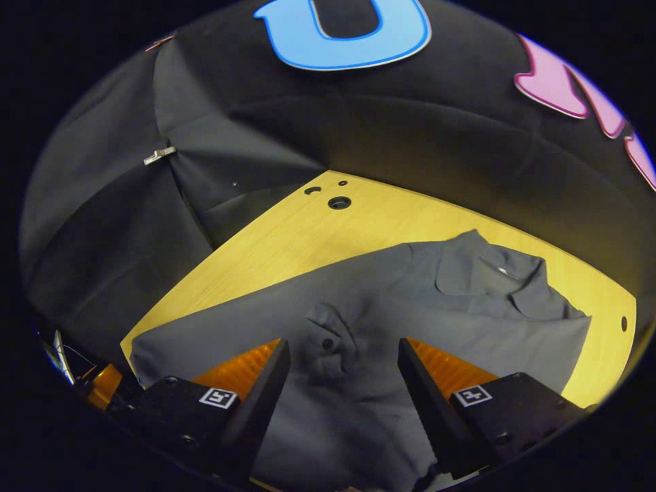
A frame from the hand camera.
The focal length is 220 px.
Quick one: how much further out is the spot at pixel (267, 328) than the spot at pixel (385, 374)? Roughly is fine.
roughly 8 cm
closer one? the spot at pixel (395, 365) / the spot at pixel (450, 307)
the spot at pixel (395, 365)
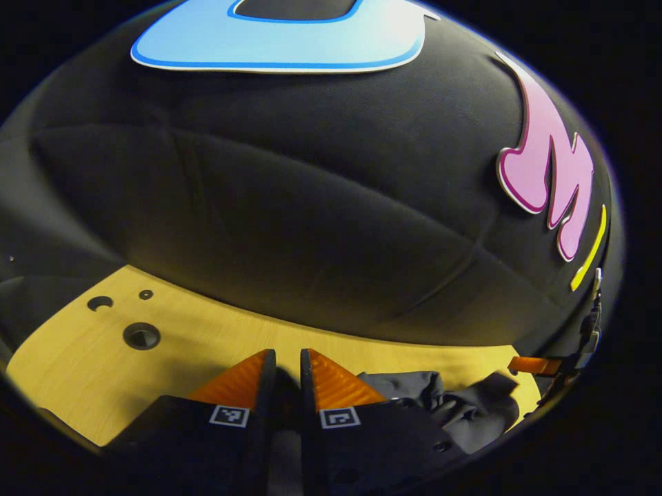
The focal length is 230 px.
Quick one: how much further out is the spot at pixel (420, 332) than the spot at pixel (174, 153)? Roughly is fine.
roughly 19 cm
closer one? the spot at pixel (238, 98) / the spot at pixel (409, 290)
the spot at pixel (238, 98)
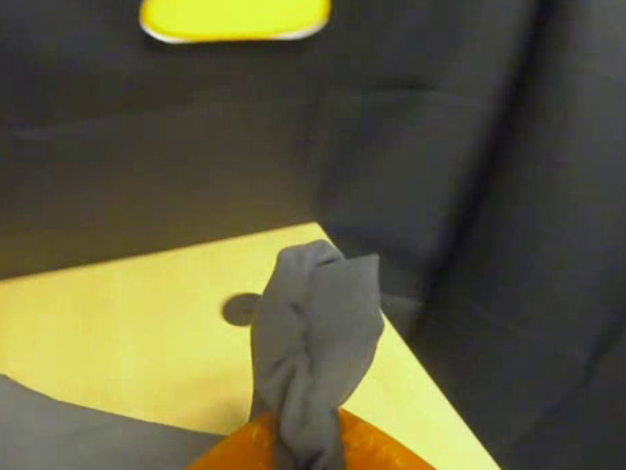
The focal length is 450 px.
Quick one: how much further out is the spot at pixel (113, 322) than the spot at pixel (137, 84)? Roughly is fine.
roughly 8 cm
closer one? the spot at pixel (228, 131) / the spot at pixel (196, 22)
the spot at pixel (196, 22)
